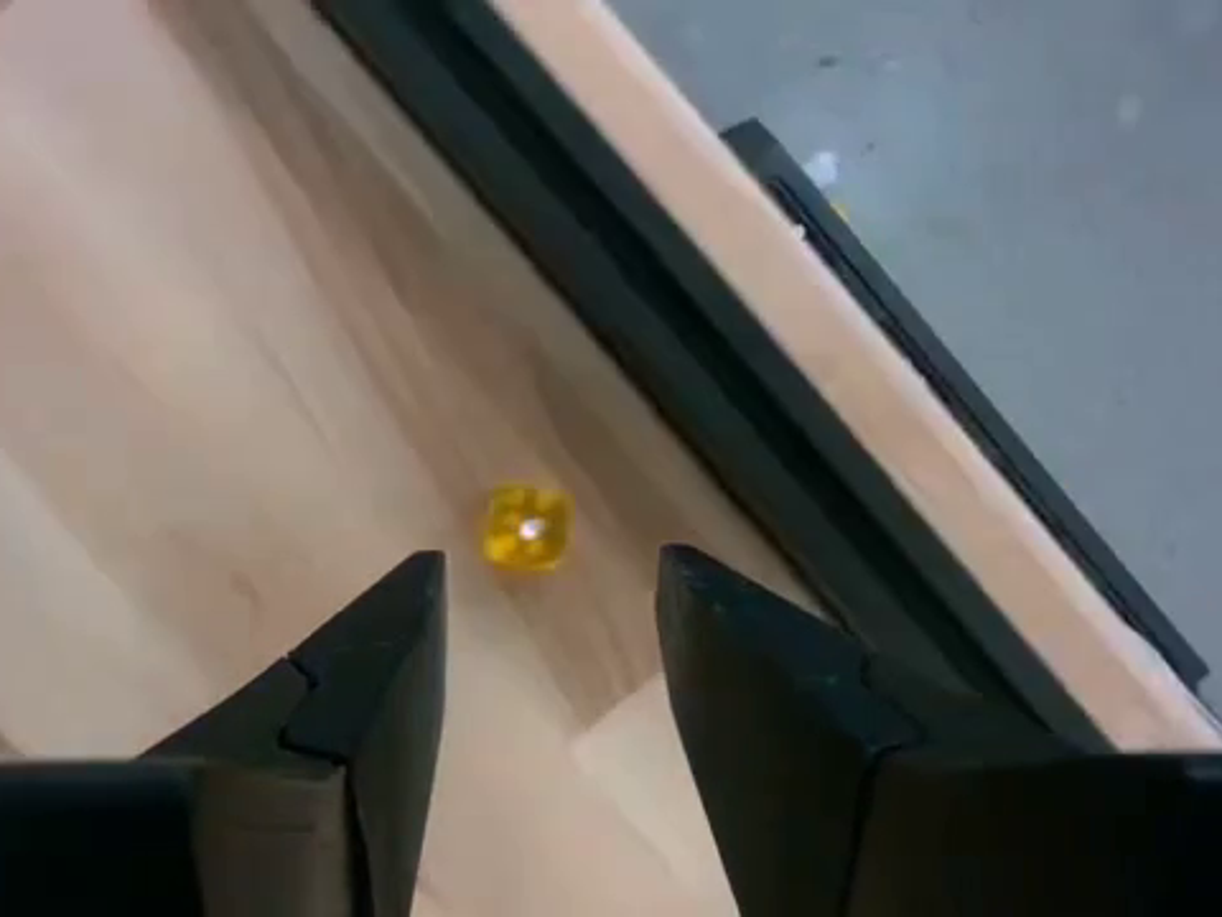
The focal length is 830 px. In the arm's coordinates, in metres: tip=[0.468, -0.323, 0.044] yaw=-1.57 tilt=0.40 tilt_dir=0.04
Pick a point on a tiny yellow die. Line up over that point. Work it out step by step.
Tiny yellow die: at (528, 531)
Where the gripper would land: (553, 565)
Gap right in the image ≈ -0.005 m
Gap up in the image ≈ 0.006 m
Image right, in the arm's axes = (cos(yaw), sin(yaw)) = (cos(-1.57), sin(-1.57)) = (0.001, -1.000)
Image up, in the arm's axes = (-sin(yaw), cos(yaw)) = (1.000, 0.001)
Move = gap right · image right + gap up · image up = -0.005 · (0.001, -1.000) + 0.006 · (1.000, 0.001) = (0.006, 0.005) m
New position = tip + move = (0.468, -0.323) + (0.006, 0.005) = (0.474, -0.318) m
Distance to move = √(0.006² + 0.005²) = 0.008 m
Lined up before the move (within 0.02 m)? 0.008 < 0.02, so yes
